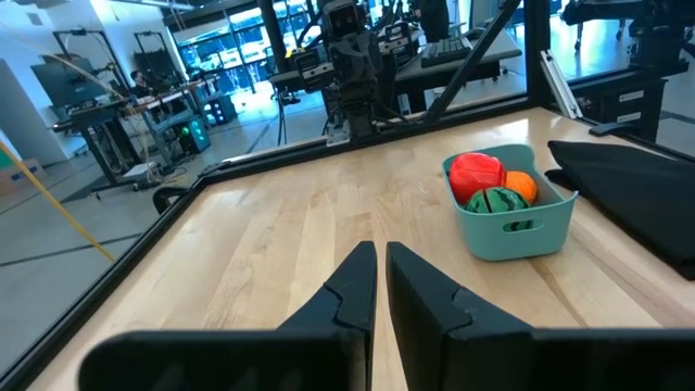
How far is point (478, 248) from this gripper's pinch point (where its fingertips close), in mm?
238

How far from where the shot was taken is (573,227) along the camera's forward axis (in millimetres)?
343

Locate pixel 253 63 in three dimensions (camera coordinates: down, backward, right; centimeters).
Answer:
(-176.6, -455.7, -125.4)

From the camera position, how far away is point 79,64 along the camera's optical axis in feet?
11.954

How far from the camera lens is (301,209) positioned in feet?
1.797

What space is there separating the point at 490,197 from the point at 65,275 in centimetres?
313.2

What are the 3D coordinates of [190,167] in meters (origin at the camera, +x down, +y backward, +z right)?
(-0.347, -3.857, -1.754)

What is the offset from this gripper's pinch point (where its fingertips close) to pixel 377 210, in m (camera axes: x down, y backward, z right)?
(-0.004, -0.372, 0.027)

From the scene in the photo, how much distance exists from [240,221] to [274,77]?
786 millimetres

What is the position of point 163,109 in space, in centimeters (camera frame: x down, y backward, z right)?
(-108.4, -419.8, -224.2)

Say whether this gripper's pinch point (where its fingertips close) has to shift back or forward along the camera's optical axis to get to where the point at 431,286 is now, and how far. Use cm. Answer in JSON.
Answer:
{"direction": "back", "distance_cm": 3.4}

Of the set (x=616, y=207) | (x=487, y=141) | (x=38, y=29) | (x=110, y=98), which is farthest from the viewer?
(x=38, y=29)

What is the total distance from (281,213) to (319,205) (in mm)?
62

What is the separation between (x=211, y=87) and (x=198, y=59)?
1.210ft

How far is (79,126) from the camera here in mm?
3571

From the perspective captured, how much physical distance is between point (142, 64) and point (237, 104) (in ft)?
3.852

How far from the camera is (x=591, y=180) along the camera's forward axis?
0.377 metres

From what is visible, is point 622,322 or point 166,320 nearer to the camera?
point 622,322

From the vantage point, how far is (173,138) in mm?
4284

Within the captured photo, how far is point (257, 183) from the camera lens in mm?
705

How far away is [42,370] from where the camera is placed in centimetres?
35.5

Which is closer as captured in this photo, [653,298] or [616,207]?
[653,298]

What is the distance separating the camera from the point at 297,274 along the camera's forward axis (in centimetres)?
39.5

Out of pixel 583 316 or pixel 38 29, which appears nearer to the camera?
pixel 583 316

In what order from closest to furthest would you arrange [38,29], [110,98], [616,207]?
[616,207] < [110,98] < [38,29]

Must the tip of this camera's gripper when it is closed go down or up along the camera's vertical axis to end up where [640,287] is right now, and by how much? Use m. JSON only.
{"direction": "down", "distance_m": 0.047}

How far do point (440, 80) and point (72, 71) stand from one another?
4092 mm
